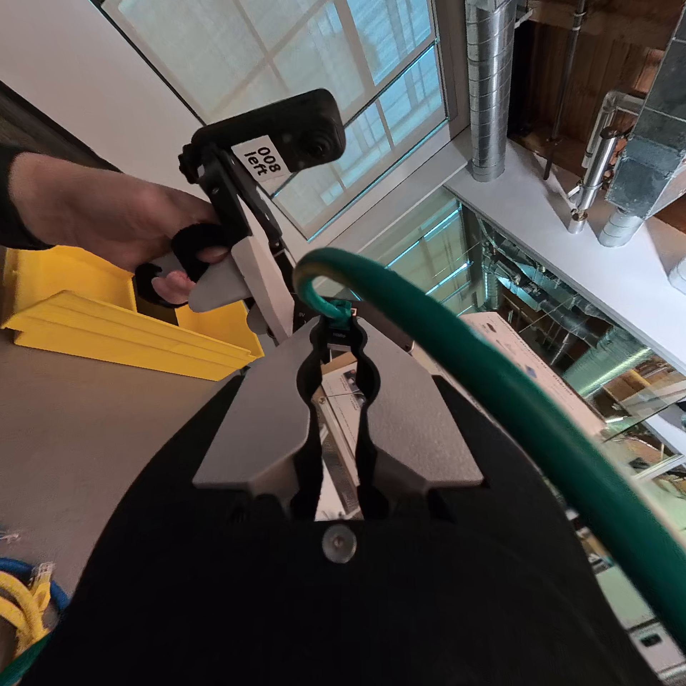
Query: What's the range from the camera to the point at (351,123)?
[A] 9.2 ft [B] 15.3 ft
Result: [A]
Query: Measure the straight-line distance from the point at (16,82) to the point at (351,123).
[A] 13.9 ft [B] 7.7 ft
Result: [B]
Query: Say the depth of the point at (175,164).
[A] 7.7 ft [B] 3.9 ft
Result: [A]
